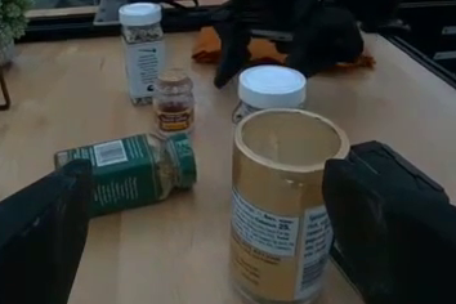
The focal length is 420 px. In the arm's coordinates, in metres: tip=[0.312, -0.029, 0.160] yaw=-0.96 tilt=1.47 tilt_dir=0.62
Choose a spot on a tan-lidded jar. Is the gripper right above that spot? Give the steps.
Tan-lidded jar: pixel (286, 139)
Going straight down, the gripper lands: below the picture
Error right in the picture ≈ 0.051 m
Error up in the picture ≈ 0.113 m
Picture right, in the arm's axes = (cos(yaw), sin(yaw)) = (cos(-0.96), sin(-0.96)) = (0.574, -0.819)
Picture up, in the arm's axes = (-sin(yaw), cos(yaw)) = (0.819, 0.574)
Move = error right × picture right + error up × picture up = 0.051 × (0.574, -0.819) + 0.113 × (0.819, 0.574) = (0.122, 0.023) m
New position = tip + move = (0.312, -0.029) + (0.122, 0.023) = (0.434, -0.006) m
Length of the move = √(0.122² + 0.023²) = 0.124 m
Lined up (within 0.02 m)? 0.124 ≥ 0.02, so no
